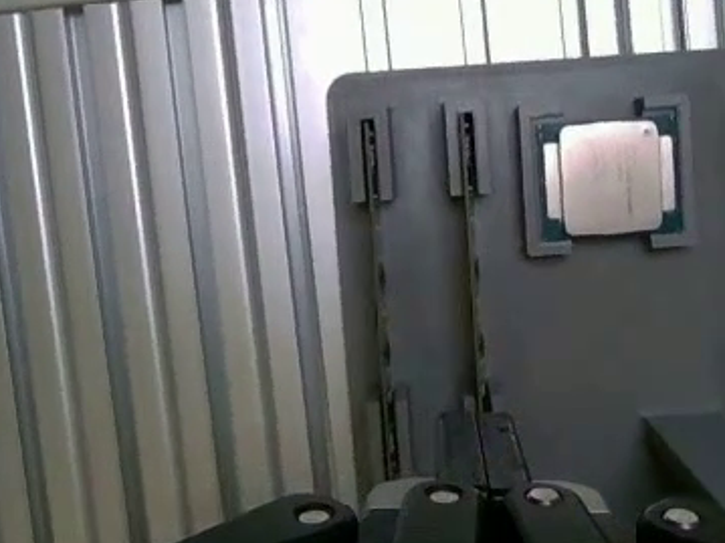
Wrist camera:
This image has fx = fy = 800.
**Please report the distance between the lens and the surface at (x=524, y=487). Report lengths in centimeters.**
roughly 11.7 cm

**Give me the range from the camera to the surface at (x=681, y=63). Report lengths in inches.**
roughly 11.7 in

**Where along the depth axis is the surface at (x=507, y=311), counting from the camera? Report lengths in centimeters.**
roughly 31.4 cm

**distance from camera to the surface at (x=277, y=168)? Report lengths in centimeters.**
roughly 32.0 cm

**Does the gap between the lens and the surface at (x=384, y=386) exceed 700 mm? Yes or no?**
no

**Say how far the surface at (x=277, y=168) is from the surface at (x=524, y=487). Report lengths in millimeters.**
roughly 223 mm

